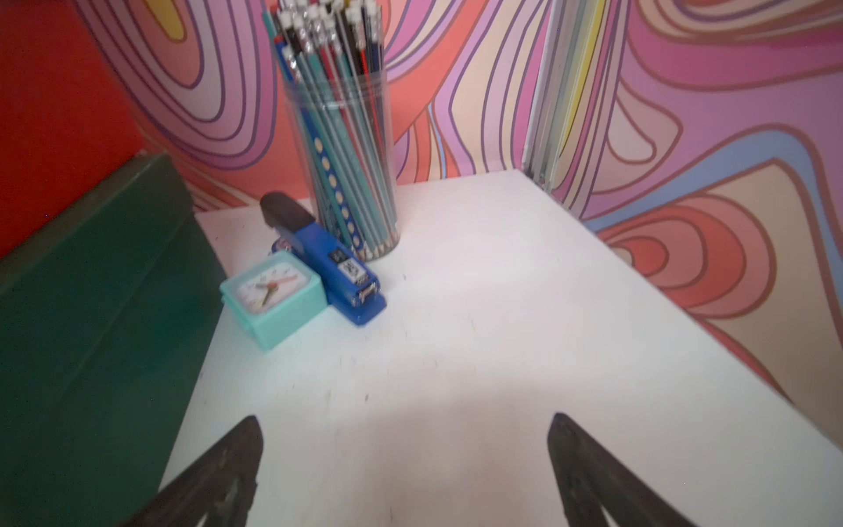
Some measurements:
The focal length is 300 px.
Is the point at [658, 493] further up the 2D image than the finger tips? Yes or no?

No

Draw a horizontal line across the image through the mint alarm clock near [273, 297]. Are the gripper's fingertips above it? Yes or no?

No

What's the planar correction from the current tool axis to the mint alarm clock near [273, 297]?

Left: 104 mm, then down: 34 mm

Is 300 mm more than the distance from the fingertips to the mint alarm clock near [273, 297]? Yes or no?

Yes

